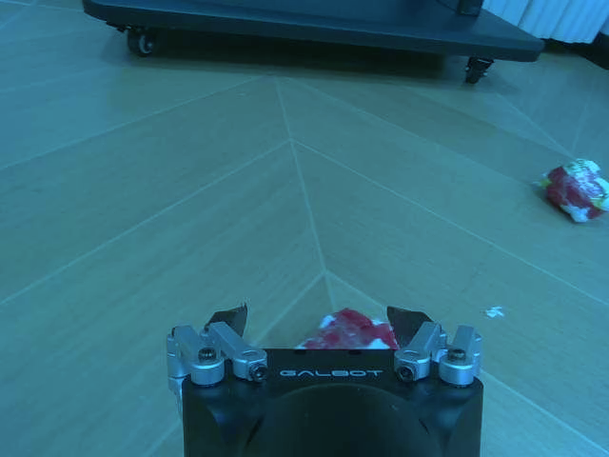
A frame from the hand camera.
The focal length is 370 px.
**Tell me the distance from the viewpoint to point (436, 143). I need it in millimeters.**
About 486mm.

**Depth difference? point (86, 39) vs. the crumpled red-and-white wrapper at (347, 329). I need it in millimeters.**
About 331mm.

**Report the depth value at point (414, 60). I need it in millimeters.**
About 711mm.

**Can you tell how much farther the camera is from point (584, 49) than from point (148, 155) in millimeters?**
About 579mm.

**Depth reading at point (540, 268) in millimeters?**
About 343mm.

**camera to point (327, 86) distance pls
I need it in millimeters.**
About 562mm.

